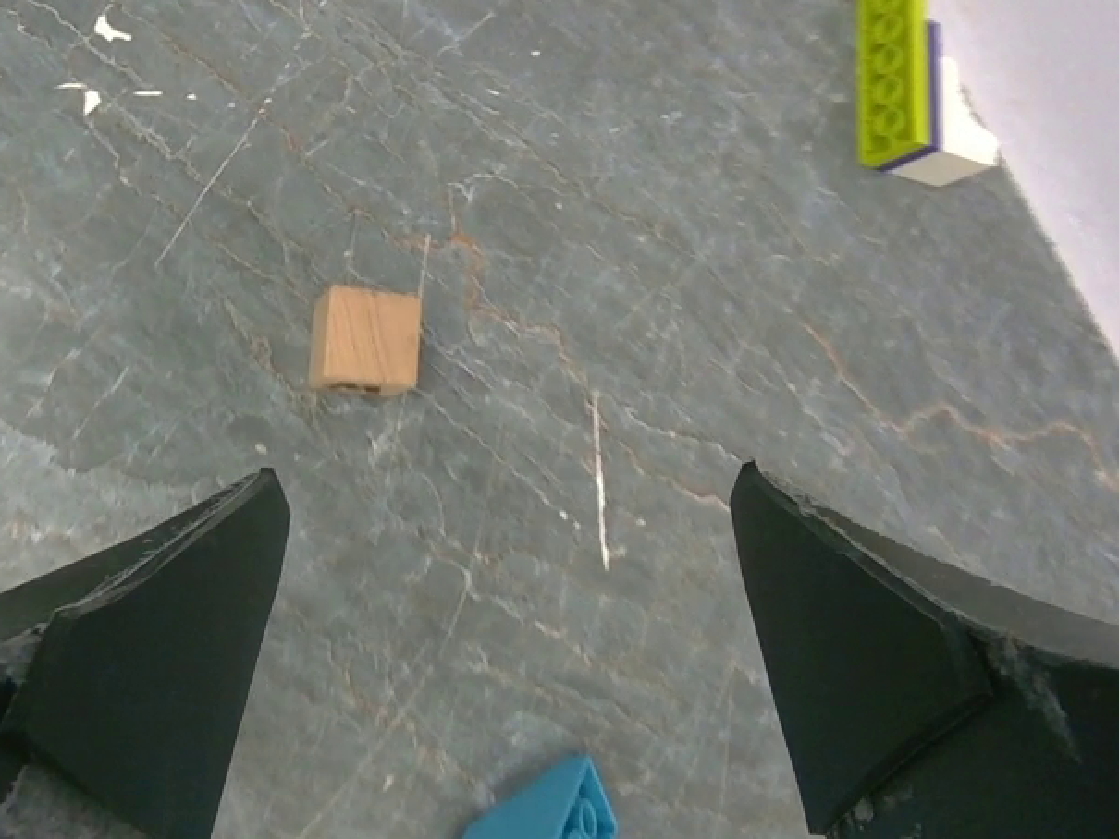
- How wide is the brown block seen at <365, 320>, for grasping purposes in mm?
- Something like 33 mm.
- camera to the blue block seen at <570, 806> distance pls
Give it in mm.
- It's 275 mm away.
